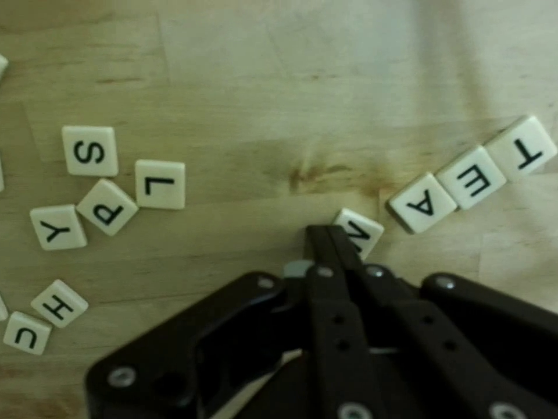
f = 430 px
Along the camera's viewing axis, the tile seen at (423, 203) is 169mm out.
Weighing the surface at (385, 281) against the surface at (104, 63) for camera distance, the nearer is the surface at (385, 281).
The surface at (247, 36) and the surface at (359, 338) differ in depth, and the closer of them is the surface at (359, 338).
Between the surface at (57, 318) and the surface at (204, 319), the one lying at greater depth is the surface at (57, 318).
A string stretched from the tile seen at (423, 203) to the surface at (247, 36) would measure 90mm.
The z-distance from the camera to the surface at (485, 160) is 164mm.
